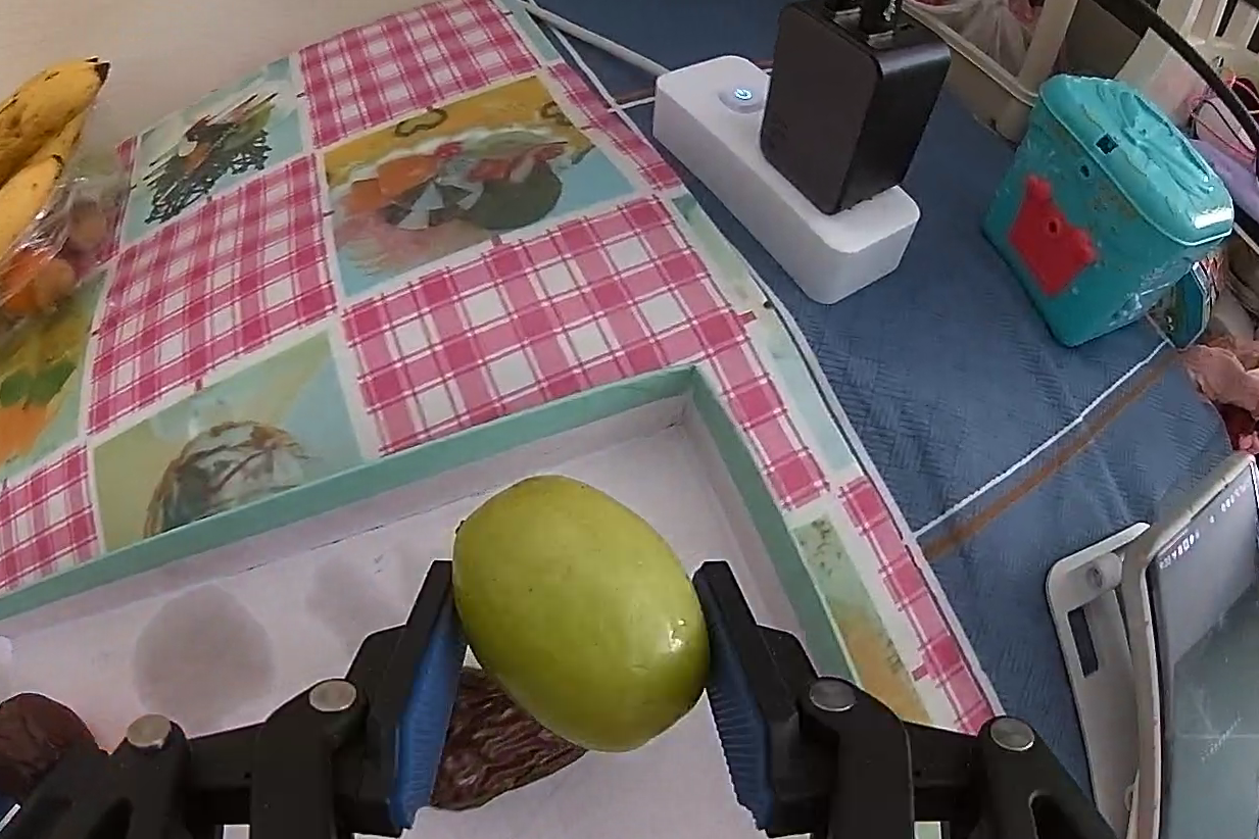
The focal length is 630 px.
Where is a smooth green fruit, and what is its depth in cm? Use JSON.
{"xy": [579, 607], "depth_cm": 9.3}
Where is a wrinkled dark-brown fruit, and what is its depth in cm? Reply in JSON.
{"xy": [500, 750], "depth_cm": 12.4}
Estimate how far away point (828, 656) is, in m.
0.130
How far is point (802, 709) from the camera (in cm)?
7.4
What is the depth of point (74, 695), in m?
0.152
